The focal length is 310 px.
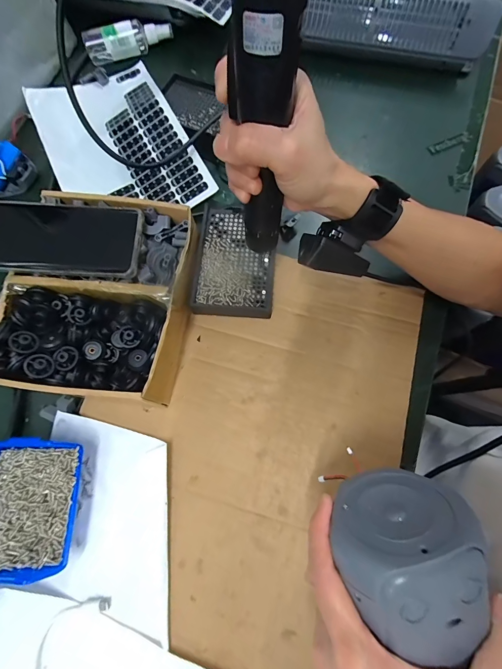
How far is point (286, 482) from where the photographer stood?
304 mm

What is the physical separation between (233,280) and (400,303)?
0.189 m

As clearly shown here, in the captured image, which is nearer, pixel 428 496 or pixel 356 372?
pixel 428 496

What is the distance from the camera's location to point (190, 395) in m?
0.337

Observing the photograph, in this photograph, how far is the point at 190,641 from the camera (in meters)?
0.268

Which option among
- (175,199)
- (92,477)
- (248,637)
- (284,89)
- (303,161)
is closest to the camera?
(284,89)

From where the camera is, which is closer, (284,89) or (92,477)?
(284,89)

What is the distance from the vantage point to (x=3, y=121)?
447mm

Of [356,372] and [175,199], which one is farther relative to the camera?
[175,199]

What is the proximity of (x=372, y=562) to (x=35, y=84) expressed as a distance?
2.276ft

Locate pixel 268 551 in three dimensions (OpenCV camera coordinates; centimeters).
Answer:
(1.6, 19.7, 28.5)

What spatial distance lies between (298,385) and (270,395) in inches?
1.22

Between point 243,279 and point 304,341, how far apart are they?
98 millimetres

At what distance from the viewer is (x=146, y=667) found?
258 millimetres

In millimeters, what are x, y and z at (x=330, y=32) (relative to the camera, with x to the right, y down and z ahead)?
(113, -431, 447)

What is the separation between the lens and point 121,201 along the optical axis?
1.077ft

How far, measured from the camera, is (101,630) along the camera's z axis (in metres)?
0.269

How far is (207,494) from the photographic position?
304mm

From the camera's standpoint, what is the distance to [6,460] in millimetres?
287

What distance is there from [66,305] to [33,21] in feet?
1.459

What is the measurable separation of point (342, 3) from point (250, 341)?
48.3 centimetres

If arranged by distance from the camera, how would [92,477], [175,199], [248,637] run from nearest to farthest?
[248,637] < [92,477] < [175,199]

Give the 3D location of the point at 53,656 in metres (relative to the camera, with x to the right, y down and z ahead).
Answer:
(-0.168, 0.274, 0.267)
